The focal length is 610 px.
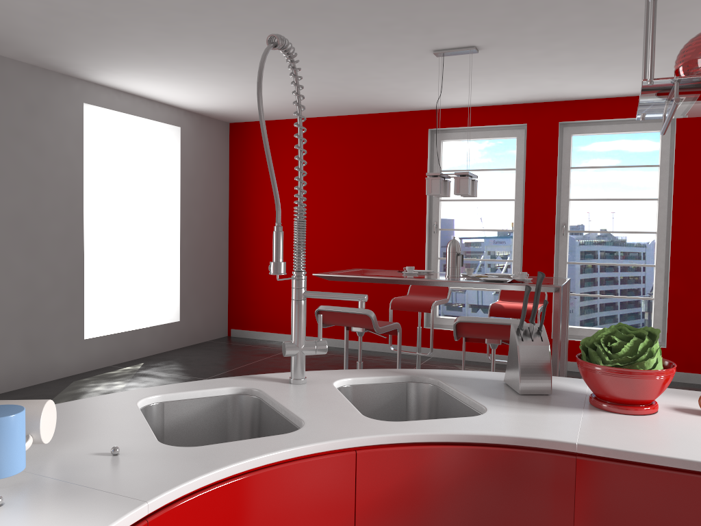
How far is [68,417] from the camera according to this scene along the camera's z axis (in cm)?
135

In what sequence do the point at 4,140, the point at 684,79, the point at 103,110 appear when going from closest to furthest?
the point at 684,79 < the point at 4,140 < the point at 103,110

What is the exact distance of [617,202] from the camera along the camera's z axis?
5784 mm

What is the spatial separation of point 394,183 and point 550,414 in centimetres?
524

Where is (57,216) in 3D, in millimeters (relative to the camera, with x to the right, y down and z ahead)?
(-2482, -392, 5149)

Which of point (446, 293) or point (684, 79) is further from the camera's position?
point (446, 293)

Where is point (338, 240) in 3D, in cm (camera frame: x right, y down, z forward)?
(-13, -25, 683)

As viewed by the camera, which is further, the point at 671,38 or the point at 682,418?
the point at 671,38

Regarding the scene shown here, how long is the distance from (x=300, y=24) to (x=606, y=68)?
244cm

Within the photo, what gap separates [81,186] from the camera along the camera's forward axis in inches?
211

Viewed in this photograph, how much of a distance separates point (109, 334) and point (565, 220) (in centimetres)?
452

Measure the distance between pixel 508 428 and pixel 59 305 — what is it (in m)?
4.80

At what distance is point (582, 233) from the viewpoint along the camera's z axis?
5.91 metres

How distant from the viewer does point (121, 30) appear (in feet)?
13.1

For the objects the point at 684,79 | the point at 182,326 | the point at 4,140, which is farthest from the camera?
the point at 182,326

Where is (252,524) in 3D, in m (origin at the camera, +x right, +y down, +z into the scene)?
(-0.18, 0.49, 1.13)

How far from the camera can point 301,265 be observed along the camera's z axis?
1678 millimetres

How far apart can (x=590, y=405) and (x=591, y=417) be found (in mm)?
112

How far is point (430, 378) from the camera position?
179 cm

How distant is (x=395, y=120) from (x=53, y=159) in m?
3.36

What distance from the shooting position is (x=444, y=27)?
3813 mm

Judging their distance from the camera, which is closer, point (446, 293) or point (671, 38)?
point (671, 38)

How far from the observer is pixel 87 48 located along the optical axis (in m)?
4.40
